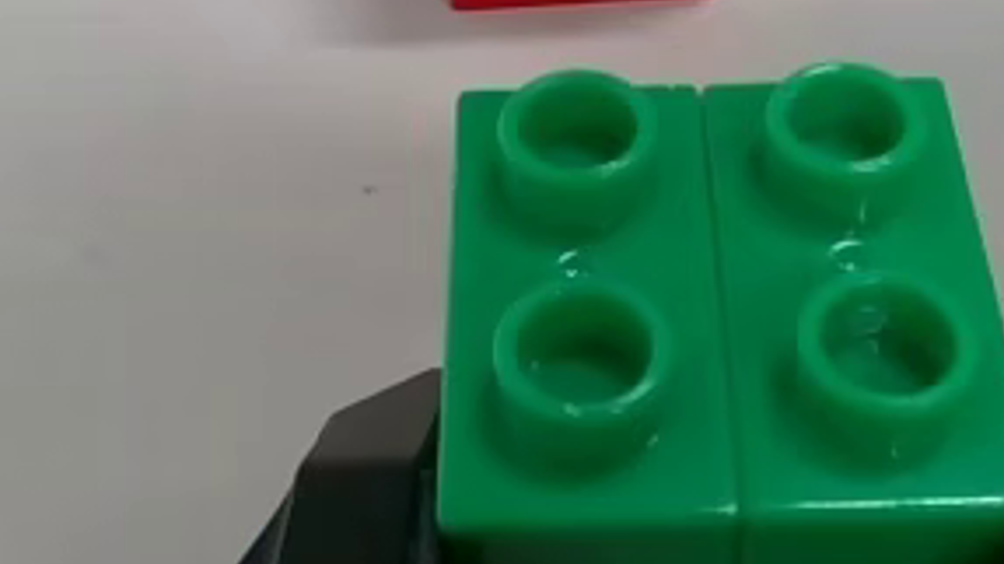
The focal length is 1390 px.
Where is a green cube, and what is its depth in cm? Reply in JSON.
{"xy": [585, 502], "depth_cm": 7.2}
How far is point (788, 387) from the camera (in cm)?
7.6
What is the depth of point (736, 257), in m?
0.082
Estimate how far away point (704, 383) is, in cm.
7.6
